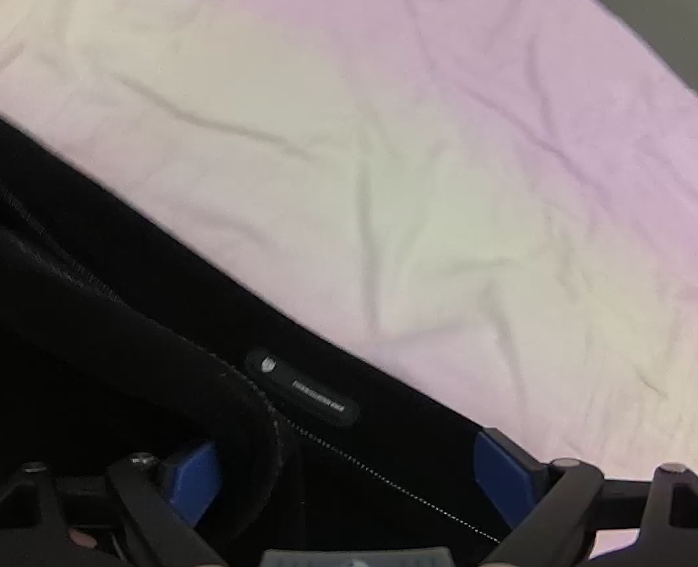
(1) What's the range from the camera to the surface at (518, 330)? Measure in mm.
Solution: 327 mm
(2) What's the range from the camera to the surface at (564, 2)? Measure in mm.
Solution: 482 mm
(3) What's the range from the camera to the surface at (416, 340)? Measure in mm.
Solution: 301 mm
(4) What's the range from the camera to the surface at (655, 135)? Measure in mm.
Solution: 465 mm
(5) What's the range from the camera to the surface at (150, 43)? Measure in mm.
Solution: 337 mm
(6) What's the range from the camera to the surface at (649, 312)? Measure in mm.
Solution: 373 mm
